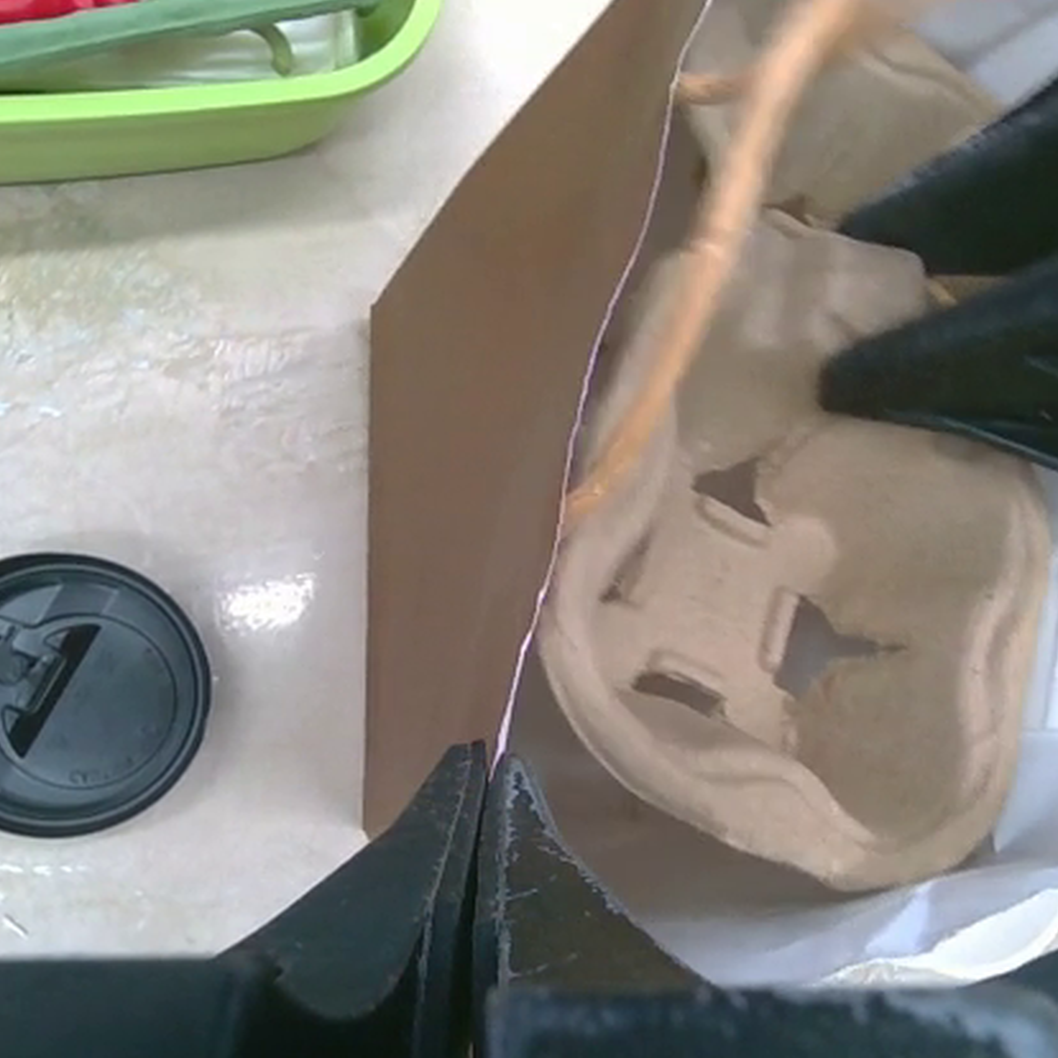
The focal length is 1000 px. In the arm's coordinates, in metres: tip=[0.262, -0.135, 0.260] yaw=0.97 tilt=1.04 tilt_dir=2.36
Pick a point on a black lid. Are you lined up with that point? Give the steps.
Black lid: at (52, 673)
Where the gripper would land if lowered straight down: (325, 770)
Gap right in the picture ~ -0.094 m
Gap up in the picture ~ 0.031 m
Picture right, in the arm's axes = (cos(yaw), sin(yaw)) = (cos(0.97), sin(0.97)) = (0.565, 0.825)
Picture up, in the arm's axes = (-sin(yaw), cos(yaw)) = (-0.825, 0.565)
Move = gap right * picture right + gap up * picture up = -0.094 * (0.565, 0.825) + 0.031 * (-0.825, 0.565) = (-0.079, -0.060) m
Target = tip + move = (0.262, -0.135) + (-0.079, -0.060) = (0.183, -0.195) m
Distance to move = sqrt((-0.079)**2 + (-0.060)**2) = 0.099 m
Lined up (within 0.02 m)? 0.099 >= 0.02, so no
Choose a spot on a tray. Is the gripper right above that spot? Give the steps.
Tray: at (52, 136)
Where the gripper would land if lowered straight down: (325, 770)
Gap right in the picture ~ -0.103 m
Gap up in the picture ~ 0.205 m
Picture right, in the arm's axes = (cos(yaw), sin(yaw)) = (cos(0.97), sin(0.97)) = (0.565, 0.825)
Picture up, in the arm's axes = (-sin(yaw), cos(yaw)) = (-0.825, 0.565)
Move = gap right * picture right + gap up * picture up = -0.103 * (0.565, 0.825) + 0.205 * (-0.825, 0.565) = (-0.227, 0.031) m
Target = tip + move = (0.262, -0.135) + (-0.227, 0.031) = (0.035, -0.104) m
Distance to move = sqrt((-0.227)**2 + 0.031**2) = 0.229 m
Lined up (within 0.02 m)? 0.229 >= 0.02, so no
